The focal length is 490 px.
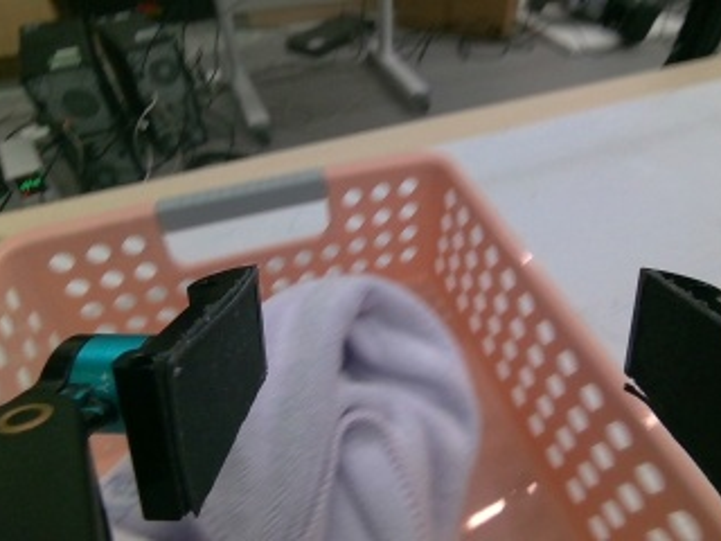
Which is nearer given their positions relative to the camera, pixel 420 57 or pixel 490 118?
pixel 490 118

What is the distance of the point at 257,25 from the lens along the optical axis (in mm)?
2287

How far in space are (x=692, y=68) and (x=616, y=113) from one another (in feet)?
0.652

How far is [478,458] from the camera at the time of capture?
0.221m

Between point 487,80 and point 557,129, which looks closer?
point 557,129

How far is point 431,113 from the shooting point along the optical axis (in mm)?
1757

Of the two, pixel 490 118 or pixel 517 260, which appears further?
pixel 490 118

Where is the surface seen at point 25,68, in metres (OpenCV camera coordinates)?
(-0.892, -0.540, 1.376)

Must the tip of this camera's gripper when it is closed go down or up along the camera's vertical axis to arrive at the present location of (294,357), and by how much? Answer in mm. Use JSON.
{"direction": "down", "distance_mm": 21}

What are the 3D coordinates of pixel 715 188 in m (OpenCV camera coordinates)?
(0.276, -0.064, 0.357)

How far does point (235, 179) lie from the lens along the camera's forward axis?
1.294 feet

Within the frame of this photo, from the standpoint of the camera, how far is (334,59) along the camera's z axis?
2104 millimetres

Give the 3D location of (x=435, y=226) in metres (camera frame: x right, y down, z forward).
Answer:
(0.043, -0.025, 0.277)

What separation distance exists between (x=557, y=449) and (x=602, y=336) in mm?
94

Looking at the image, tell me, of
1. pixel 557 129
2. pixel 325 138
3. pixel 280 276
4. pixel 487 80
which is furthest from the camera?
pixel 487 80

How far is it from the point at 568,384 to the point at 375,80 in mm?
1952

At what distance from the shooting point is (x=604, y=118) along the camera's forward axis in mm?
436

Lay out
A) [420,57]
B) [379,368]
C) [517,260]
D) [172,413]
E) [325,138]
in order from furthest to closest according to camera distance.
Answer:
[420,57]
[325,138]
[517,260]
[379,368]
[172,413]

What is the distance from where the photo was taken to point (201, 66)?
1.978 m

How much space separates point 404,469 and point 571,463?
0.258 ft

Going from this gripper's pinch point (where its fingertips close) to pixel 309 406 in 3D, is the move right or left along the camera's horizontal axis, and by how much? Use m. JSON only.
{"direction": "left", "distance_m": 0.034}

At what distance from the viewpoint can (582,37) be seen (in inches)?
84.34

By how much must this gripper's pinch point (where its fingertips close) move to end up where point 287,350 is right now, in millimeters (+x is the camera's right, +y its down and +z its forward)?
(-43, 19, 52)

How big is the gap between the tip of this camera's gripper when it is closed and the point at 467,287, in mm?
146

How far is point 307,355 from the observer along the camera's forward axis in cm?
16.2

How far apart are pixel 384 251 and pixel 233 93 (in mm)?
1727

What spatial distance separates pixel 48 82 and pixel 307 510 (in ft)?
5.065
